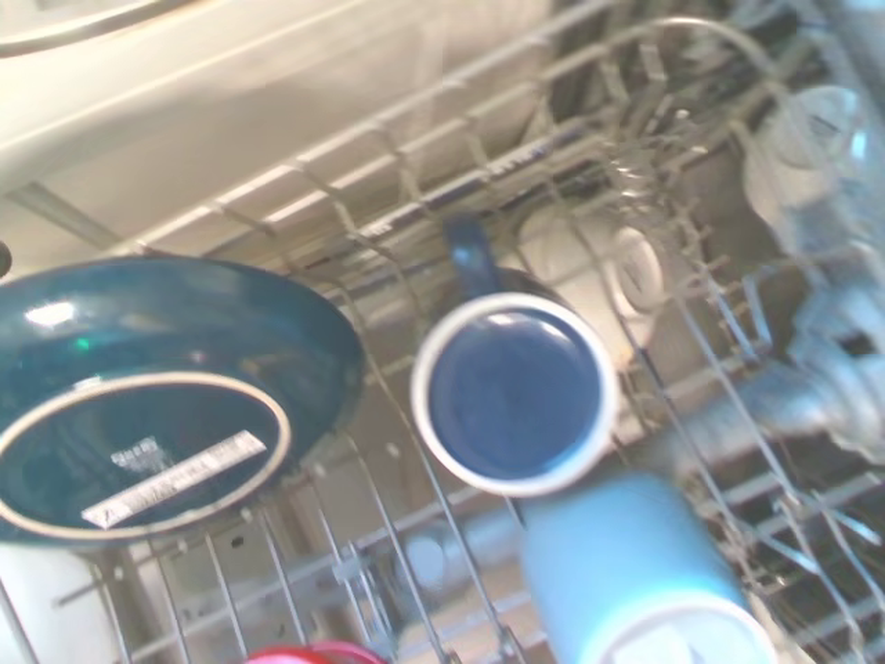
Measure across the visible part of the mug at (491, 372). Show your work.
Actual size ~ 8.1 cm
Opposite edges: (426, 442), (558, 303)
Size in pixels = sqrt((558 - 426)**2 + (442 - 303)**2) = 192 px
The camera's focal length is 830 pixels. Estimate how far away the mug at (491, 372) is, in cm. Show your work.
Depth = focal length * actual size / size in pixels = 830 * 8.1 / 192 = 35.0 cm
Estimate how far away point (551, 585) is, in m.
0.355
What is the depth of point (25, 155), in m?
0.400
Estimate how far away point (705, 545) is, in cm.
34.4
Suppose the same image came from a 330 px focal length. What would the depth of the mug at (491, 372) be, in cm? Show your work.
Depth = focal length * actual size / size in pixels = 330 * 8.1 / 192 = 13.9 cm
